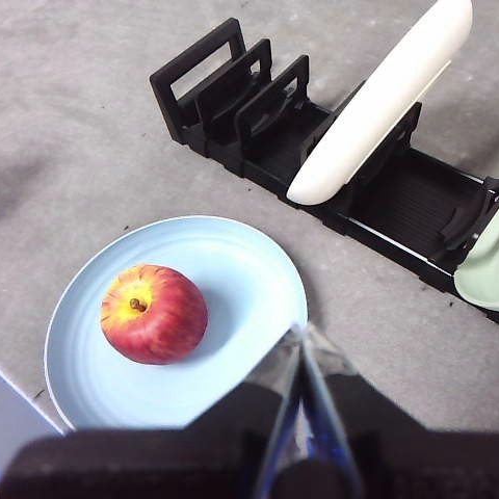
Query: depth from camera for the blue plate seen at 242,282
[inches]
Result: 15.6
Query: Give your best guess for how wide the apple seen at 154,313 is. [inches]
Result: 2.9
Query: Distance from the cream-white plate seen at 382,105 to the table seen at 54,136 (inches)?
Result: 15.8
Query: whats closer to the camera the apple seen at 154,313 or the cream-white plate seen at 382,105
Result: cream-white plate
